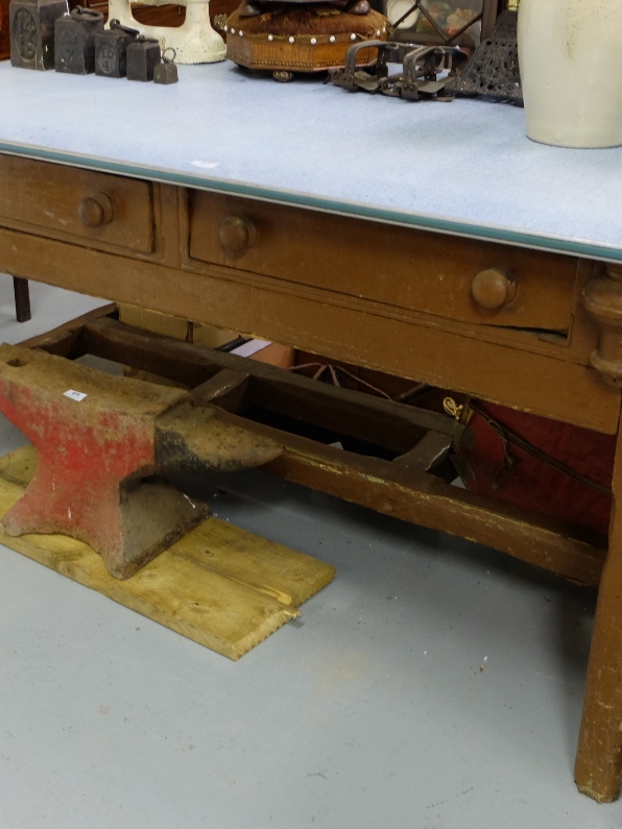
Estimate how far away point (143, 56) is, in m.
2.04
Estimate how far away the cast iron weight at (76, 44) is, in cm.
211.9
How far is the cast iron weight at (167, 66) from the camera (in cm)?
201.2
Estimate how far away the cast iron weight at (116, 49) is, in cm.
208.0
